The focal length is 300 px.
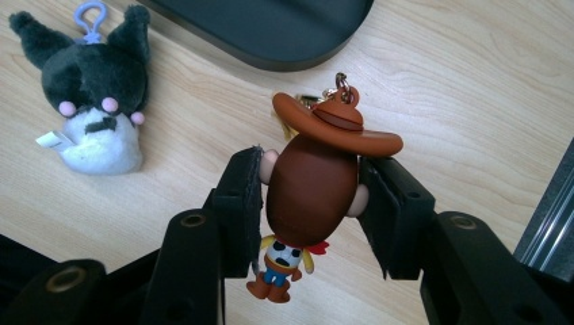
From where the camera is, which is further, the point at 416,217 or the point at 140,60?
the point at 140,60

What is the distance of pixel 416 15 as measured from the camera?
266mm

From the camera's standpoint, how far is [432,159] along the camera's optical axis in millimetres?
268

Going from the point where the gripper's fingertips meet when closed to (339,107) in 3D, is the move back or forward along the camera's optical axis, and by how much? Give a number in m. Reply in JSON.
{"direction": "back", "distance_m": 0.027}

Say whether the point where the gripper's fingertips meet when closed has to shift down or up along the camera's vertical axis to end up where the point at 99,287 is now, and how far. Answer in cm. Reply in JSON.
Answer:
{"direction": "down", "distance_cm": 1.7}

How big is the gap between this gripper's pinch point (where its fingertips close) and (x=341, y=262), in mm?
179

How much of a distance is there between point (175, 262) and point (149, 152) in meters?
0.22

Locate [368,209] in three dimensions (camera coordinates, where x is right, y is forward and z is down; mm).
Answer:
(26, 93, 15)

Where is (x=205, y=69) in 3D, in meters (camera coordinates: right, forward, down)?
(-0.071, 0.258, -0.081)

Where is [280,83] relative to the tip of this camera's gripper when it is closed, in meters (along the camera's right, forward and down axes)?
(-0.014, 0.149, -0.077)

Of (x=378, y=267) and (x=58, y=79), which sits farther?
(x=378, y=267)

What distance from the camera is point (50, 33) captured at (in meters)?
0.22

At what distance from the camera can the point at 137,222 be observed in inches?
10.08

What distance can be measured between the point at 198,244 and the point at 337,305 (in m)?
0.24

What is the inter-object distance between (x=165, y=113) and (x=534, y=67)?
0.34m

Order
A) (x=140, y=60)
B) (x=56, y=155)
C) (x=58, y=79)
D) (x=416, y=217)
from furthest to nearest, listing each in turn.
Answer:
(x=56, y=155) → (x=140, y=60) → (x=58, y=79) → (x=416, y=217)

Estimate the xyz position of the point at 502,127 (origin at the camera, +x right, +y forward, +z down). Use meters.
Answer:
(0.201, 0.271, -0.032)

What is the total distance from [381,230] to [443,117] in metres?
0.23

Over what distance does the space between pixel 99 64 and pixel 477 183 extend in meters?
0.33

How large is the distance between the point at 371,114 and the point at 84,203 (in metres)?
0.26

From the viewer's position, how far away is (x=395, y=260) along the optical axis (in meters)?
0.08

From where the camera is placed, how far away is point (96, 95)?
210 mm

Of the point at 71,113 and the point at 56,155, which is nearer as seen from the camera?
the point at 71,113

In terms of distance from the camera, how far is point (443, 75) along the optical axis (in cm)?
26.8

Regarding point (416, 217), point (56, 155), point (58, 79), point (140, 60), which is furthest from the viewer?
point (56, 155)

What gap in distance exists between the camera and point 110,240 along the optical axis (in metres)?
0.26

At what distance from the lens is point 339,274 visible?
0.27m
